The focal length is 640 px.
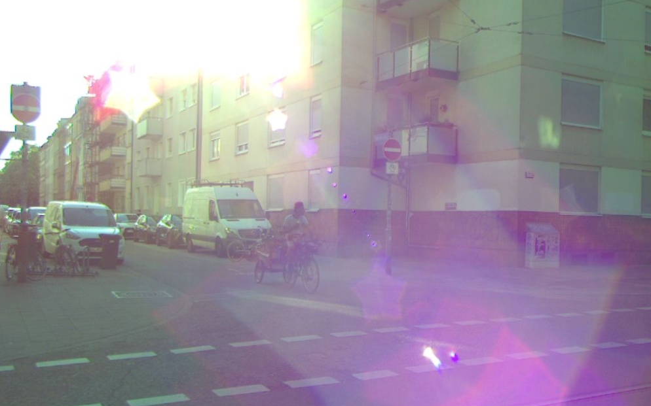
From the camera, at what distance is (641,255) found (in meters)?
22.0

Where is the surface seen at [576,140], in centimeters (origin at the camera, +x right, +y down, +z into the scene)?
(811, -193, 2048)

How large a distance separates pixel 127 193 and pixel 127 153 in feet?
11.2

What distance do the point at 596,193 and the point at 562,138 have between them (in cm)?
237

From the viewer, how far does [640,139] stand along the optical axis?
72.1 ft

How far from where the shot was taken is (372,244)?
24.0 meters

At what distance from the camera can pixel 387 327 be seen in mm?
8617

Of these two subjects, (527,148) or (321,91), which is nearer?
(527,148)

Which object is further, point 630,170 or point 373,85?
point 373,85

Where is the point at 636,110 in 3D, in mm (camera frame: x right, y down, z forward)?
(10841, -3104, 21918)

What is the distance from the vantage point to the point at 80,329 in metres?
8.67

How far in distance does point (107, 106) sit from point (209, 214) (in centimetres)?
4830

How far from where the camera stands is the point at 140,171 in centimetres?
4870

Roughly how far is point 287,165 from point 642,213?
45.3 feet

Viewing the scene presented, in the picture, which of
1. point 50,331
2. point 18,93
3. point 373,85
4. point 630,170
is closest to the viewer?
point 50,331

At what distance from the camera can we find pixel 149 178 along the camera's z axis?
49.3 metres

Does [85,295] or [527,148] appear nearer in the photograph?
[85,295]

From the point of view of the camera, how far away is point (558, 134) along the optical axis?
20093 millimetres

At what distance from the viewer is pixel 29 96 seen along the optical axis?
13.7 m

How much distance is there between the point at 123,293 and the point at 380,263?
351 inches

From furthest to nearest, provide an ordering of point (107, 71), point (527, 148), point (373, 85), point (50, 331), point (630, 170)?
1. point (107, 71)
2. point (373, 85)
3. point (630, 170)
4. point (527, 148)
5. point (50, 331)

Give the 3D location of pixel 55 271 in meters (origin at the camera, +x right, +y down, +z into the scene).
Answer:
(-6.13, 1.51, 15.02)

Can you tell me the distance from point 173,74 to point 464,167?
90.0ft
